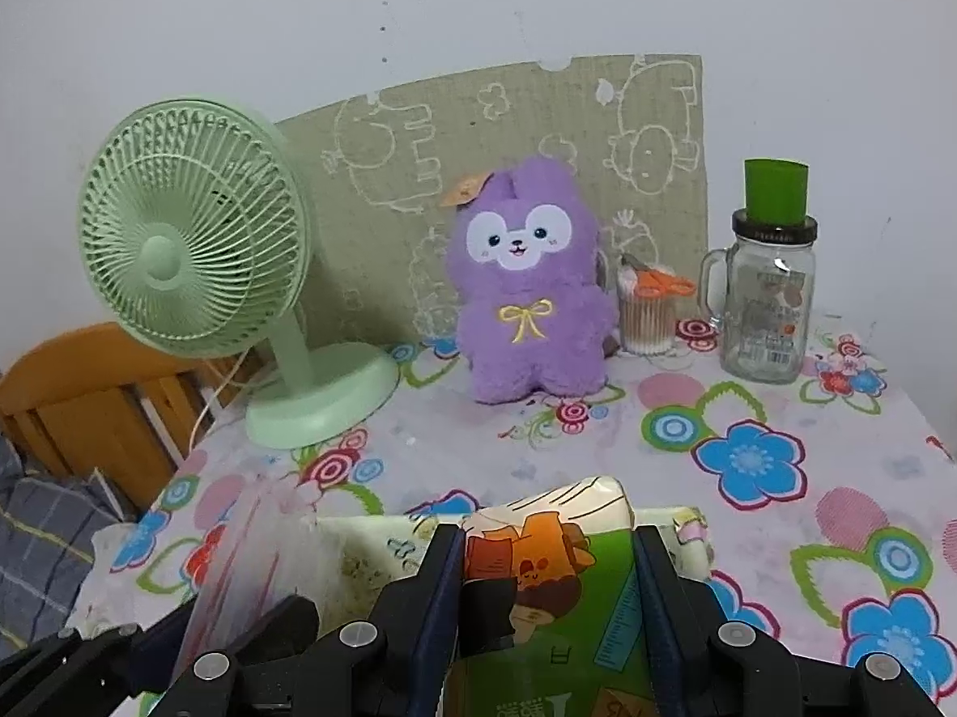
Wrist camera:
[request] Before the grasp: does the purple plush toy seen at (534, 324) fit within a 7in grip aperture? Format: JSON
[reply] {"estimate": true}
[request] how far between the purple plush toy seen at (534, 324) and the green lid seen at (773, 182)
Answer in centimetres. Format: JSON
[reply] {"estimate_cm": 22.1}
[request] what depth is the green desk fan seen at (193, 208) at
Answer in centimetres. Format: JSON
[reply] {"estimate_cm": 25.3}
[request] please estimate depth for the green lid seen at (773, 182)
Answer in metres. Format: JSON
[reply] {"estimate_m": 0.318}
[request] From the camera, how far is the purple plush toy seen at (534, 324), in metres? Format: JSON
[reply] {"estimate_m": 0.396}
